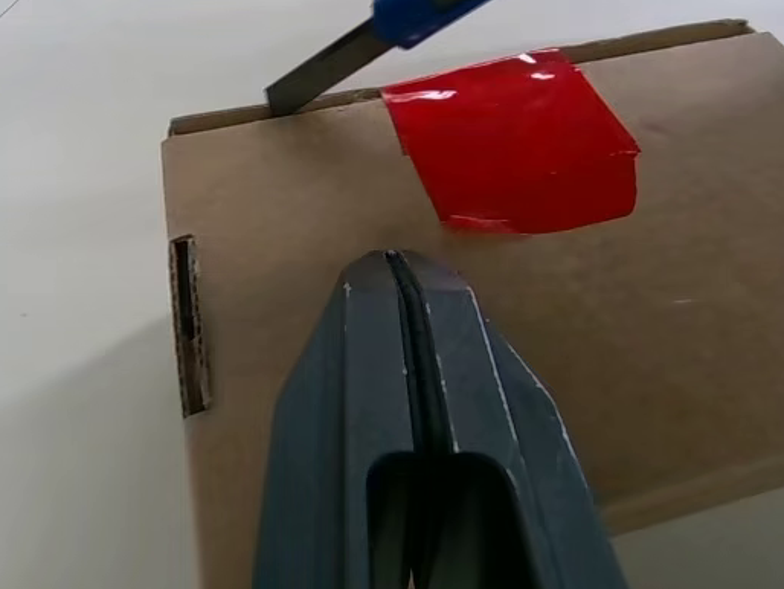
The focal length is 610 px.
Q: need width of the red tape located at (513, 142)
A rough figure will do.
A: 5 centimeters
